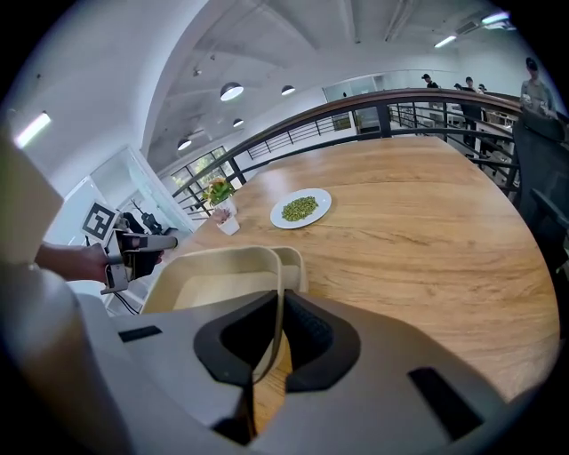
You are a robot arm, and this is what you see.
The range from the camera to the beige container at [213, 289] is 6.0in.
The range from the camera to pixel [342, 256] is 7.7in.
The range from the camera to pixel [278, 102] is 178.6in.
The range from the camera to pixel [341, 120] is 171.3in.
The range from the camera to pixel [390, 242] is 6.9in.
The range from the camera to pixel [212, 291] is 6.0in.
